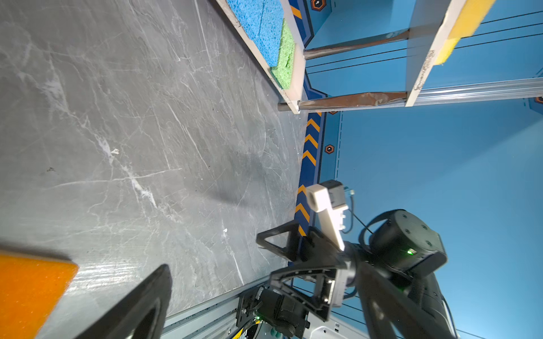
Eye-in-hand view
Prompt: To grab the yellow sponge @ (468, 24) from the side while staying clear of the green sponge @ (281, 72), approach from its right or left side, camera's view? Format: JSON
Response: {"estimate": "right"}

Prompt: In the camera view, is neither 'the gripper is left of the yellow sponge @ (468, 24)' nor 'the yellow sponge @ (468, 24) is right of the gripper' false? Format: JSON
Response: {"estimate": "yes"}

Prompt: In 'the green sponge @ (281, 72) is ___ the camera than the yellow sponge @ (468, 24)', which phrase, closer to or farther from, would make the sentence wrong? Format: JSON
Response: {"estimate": "closer to"}

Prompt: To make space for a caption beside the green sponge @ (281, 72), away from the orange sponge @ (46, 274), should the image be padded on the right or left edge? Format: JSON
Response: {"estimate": "right"}

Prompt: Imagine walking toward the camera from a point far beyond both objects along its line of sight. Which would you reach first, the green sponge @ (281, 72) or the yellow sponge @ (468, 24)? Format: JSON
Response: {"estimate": "the green sponge"}

